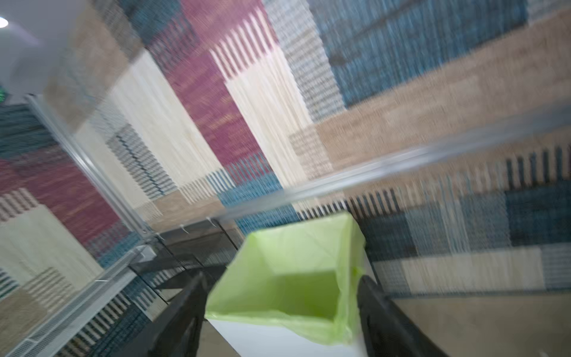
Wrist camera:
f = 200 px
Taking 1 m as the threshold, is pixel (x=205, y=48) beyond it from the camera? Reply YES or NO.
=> NO
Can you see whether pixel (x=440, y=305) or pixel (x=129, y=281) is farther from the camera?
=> pixel (x=129, y=281)
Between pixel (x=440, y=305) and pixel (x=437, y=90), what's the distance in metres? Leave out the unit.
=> 0.474
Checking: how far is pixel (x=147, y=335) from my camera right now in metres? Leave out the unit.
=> 0.063
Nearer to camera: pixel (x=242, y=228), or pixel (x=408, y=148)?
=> pixel (x=408, y=148)
